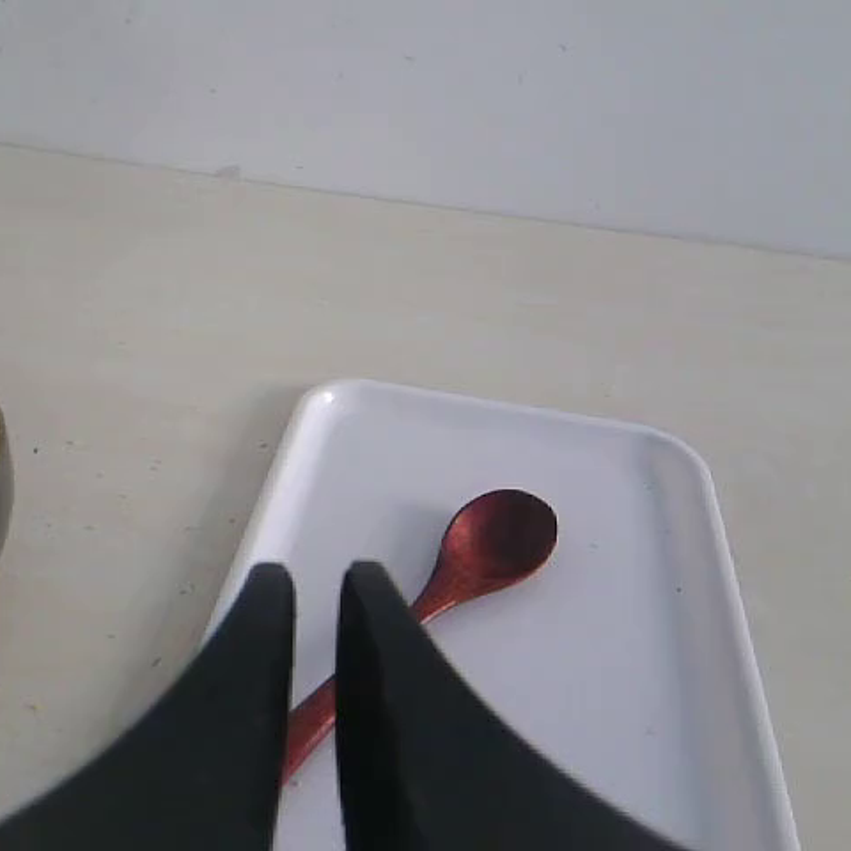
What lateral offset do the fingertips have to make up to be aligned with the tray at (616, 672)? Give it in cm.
Right by 11.0 cm.
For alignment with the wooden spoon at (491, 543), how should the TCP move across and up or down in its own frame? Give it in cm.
Right by 7.0 cm; down by 11.3 cm.
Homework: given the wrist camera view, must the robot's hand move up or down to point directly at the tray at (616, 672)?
Down.
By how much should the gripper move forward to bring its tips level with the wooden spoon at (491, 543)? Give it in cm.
21.2 cm.
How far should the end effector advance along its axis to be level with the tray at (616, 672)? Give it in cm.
16.8 cm.
